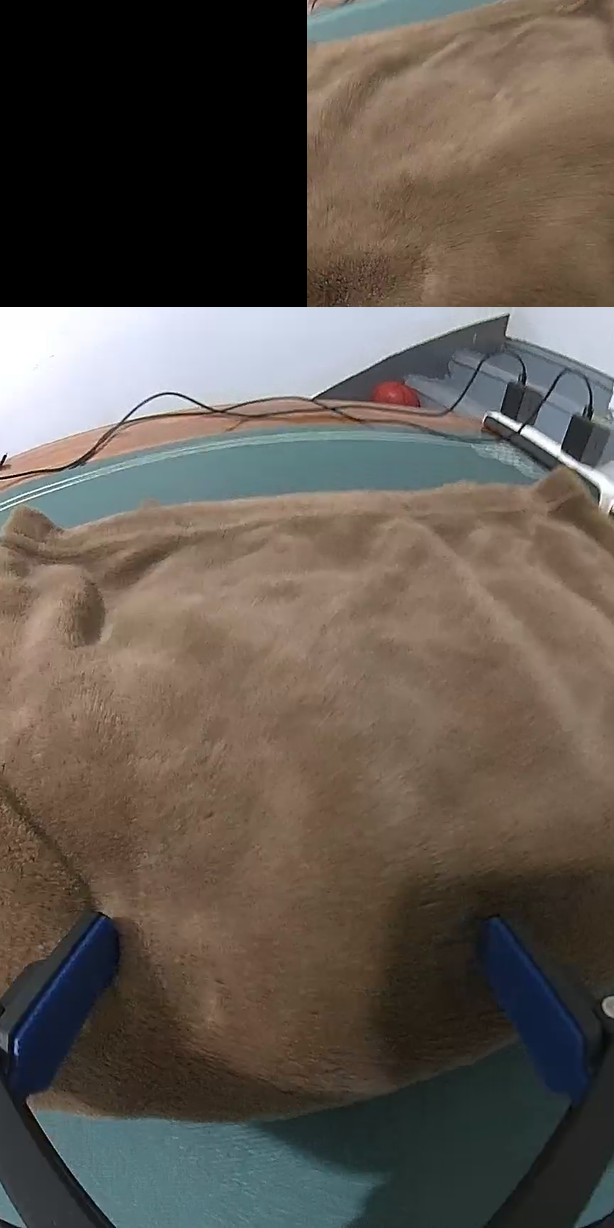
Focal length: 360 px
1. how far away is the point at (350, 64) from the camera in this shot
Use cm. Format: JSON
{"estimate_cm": 25.8}
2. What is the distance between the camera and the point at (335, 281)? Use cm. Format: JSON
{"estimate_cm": 12.9}
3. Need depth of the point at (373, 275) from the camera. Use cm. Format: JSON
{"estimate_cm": 12.7}
